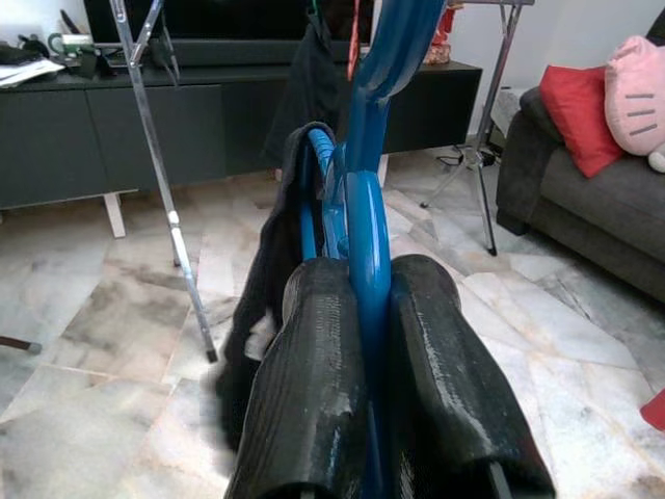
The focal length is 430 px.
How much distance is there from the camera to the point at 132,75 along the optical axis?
0.768 m

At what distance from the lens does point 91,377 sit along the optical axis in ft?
2.989

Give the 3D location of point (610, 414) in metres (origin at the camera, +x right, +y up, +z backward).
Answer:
(0.643, -0.378, -0.975)

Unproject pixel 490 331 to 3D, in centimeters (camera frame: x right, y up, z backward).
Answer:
(42.8, -21.8, -115.3)

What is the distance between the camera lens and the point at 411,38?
73 mm

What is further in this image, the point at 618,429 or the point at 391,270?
the point at 618,429

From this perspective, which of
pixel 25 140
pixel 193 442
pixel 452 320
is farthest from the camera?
pixel 25 140

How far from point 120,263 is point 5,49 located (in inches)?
23.70

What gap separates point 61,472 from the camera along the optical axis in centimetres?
76.0

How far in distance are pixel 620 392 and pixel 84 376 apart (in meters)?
1.264

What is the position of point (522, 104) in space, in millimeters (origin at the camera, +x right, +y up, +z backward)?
(639, 508, -1426)

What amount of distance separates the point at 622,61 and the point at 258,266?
1380 mm

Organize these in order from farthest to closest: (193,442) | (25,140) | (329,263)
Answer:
1. (25,140)
2. (193,442)
3. (329,263)

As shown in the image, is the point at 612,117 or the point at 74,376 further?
the point at 612,117

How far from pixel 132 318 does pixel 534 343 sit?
3.490 ft

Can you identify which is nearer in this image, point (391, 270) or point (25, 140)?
point (391, 270)

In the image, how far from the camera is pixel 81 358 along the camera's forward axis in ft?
3.107

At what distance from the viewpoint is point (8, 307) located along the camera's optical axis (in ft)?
3.459

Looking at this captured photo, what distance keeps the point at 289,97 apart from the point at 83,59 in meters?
0.646

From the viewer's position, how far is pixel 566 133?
1285mm

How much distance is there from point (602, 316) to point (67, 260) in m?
1.601

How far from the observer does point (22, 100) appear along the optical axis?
0.982 meters

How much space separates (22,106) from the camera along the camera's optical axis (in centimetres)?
98.9
